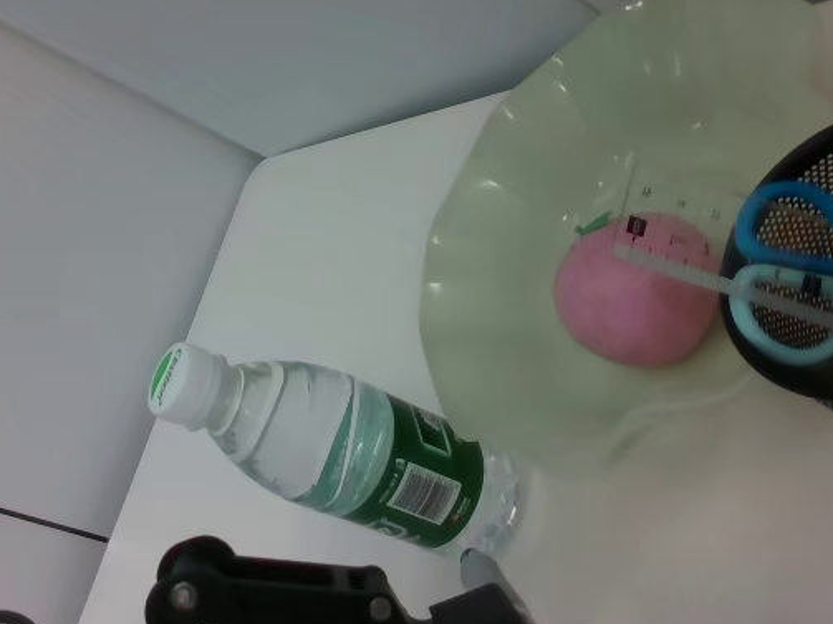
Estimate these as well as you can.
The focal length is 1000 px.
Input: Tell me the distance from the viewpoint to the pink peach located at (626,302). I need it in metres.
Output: 0.390 m
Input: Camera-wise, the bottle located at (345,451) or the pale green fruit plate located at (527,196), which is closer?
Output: the bottle
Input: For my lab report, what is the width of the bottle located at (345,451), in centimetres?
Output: 5.7 cm
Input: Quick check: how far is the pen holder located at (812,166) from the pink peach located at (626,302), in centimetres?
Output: 11.3 cm
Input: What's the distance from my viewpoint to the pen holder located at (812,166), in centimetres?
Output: 28.8 cm
